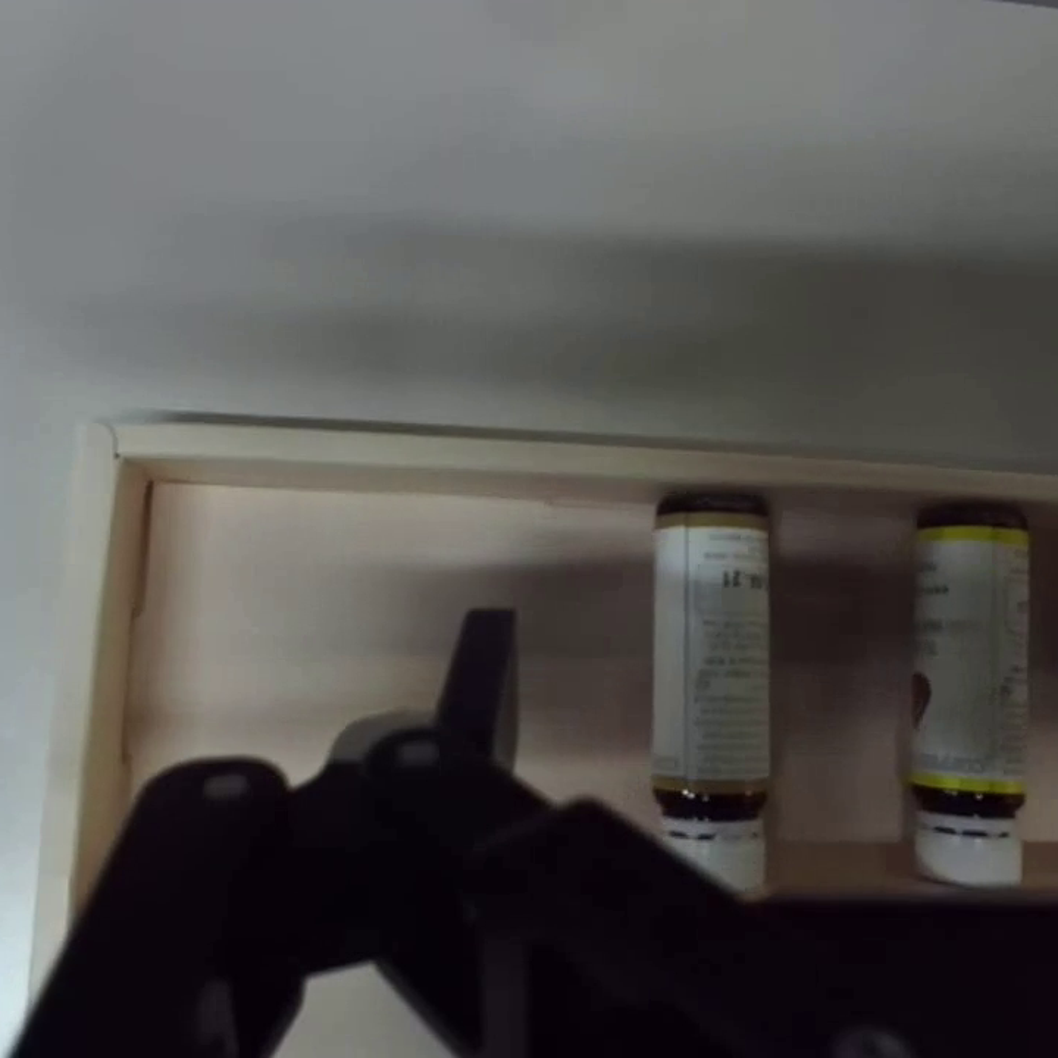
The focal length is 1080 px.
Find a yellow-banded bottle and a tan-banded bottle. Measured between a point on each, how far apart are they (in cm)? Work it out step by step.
Yellow-banded bottle: at (972, 678), depth ~ 22.8 cm
Tan-banded bottle: at (711, 660), depth ~ 21.5 cm
Gap in the image plane ~ 5.6 cm
Depth gap = 22.8 - 21.5 = 1.3 cm
Distance = sqrt(gap in the image plane**2 + depth gap**2) = sqrt(5.6**2 + 1.3**2) = 5.7 cm
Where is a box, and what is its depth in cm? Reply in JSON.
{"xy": [397, 450], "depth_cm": 20.8}
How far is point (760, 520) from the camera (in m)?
0.223
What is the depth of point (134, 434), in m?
0.197
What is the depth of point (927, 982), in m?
0.085
